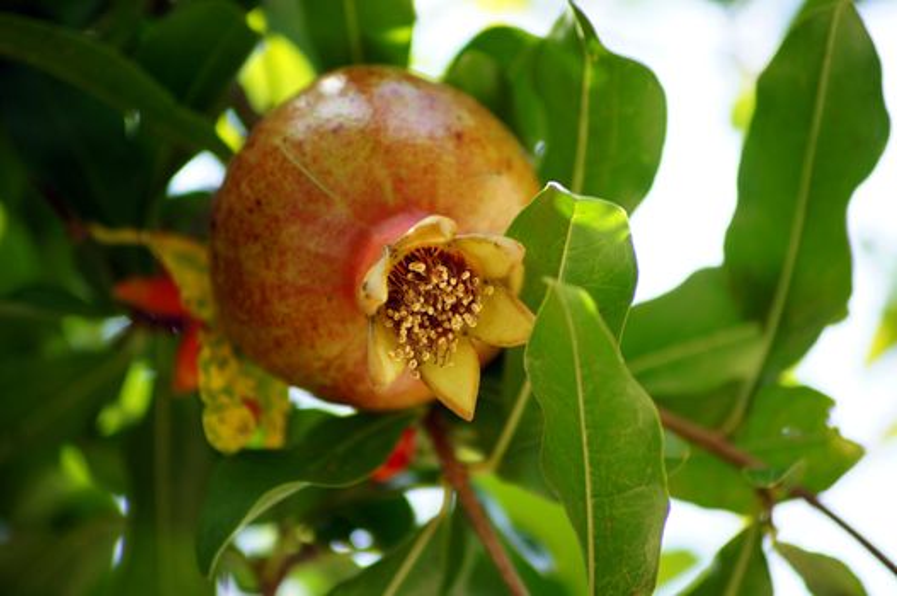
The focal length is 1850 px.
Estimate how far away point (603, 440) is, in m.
0.39
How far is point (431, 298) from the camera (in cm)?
42.0
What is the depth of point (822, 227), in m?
0.48
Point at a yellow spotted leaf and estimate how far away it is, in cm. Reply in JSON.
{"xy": [174, 263], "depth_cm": 48.5}
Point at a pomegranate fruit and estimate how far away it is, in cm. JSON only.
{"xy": [375, 240], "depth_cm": 41.1}
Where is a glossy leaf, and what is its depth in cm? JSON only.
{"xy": [291, 474], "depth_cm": 44.4}
